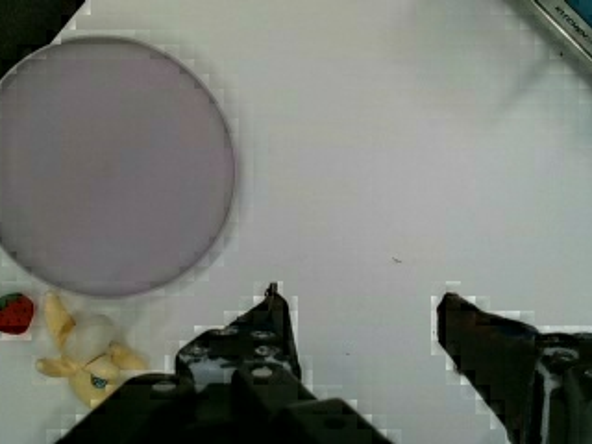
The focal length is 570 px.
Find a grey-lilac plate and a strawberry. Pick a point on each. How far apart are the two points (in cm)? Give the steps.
Grey-lilac plate: at (104, 167), depth ~ 48.1 cm
Strawberry: at (8, 311), depth ~ 48.4 cm
Difference in the image plane ~ 14.7 cm
Depth difference = 48.4 - 48.1 = 0.3 cm
Distance = sqrt(difference in the image plane**2 + depth difference**2) = sqrt(14.7**2 + 0.3**2) = 14.7 cm
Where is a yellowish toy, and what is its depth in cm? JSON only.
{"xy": [86, 356], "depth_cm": 48.1}
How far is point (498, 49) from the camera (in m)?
0.513
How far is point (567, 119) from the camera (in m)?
0.517
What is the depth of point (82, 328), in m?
0.482
